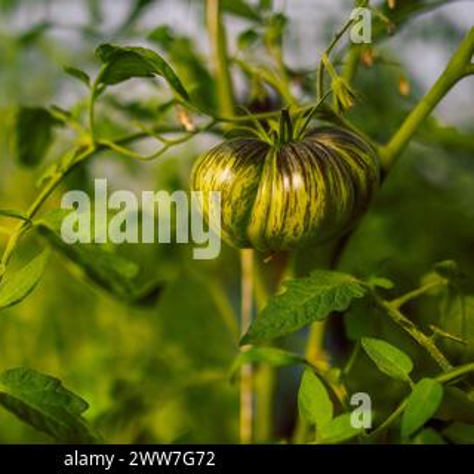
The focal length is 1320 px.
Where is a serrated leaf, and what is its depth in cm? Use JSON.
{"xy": [99, 264], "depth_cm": 59.7}
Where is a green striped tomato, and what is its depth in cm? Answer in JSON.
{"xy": [289, 187], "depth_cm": 50.9}
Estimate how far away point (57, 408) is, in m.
0.52
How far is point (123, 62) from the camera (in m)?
0.53
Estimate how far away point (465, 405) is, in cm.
52.2
